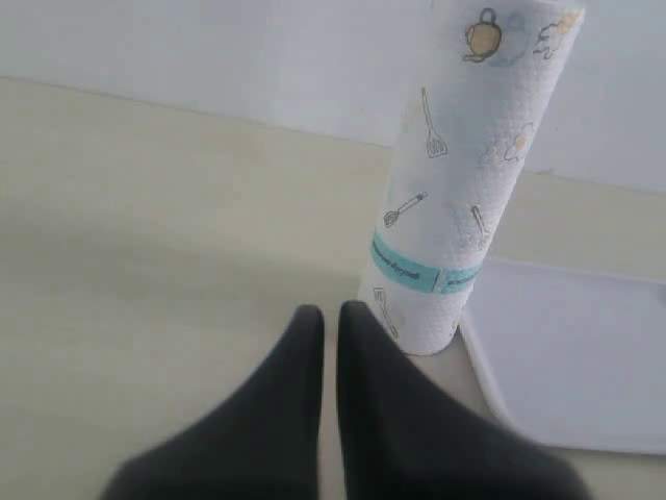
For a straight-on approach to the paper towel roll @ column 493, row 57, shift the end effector 0.081 metres to the right and 0.060 metres up.
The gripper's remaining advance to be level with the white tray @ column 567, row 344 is 0.254 metres.
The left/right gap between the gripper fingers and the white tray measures 0.188 metres to the right.
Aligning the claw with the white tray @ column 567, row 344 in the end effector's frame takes 0.188 metres to the right and 0.161 metres down.
